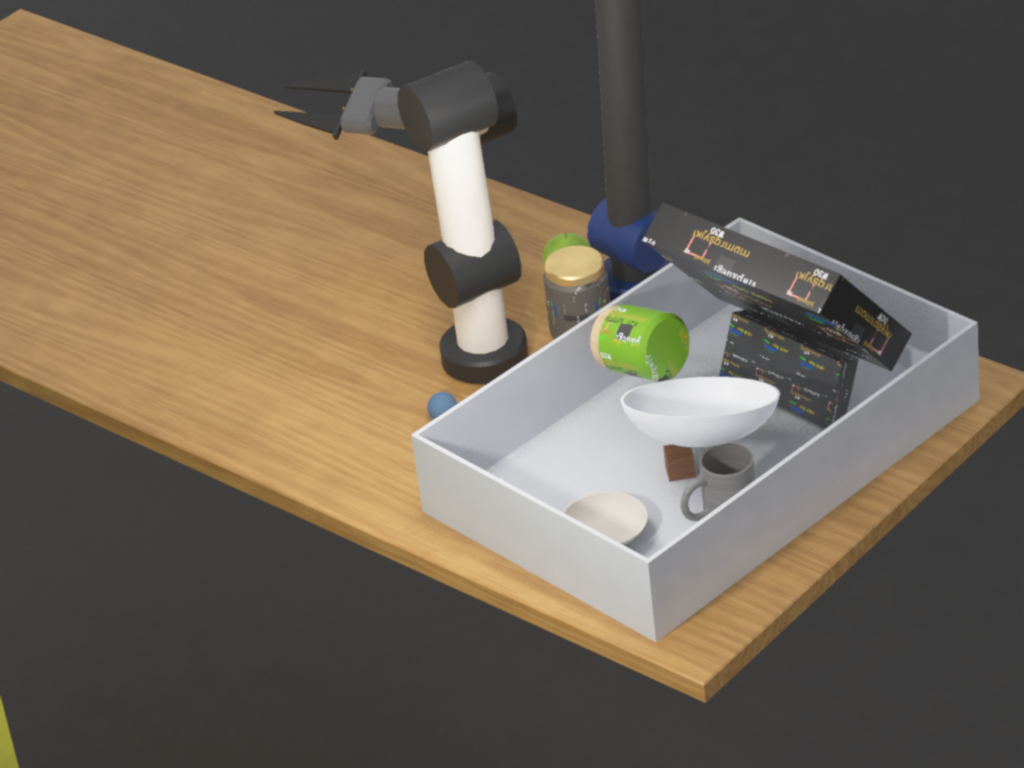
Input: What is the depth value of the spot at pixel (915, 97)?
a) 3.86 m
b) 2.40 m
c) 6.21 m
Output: c
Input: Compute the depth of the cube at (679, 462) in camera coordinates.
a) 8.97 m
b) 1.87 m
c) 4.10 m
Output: c
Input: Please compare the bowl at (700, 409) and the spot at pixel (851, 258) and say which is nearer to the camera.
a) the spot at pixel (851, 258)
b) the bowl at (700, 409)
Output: b
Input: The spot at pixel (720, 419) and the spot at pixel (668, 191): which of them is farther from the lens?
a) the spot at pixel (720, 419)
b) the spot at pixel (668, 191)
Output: b
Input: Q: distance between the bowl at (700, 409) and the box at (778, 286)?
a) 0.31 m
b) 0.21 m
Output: b
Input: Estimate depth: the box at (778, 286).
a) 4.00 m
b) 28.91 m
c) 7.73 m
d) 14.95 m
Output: a
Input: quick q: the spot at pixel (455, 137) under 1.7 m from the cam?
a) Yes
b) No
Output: b
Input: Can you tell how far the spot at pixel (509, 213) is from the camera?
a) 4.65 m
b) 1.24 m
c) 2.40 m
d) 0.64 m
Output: a
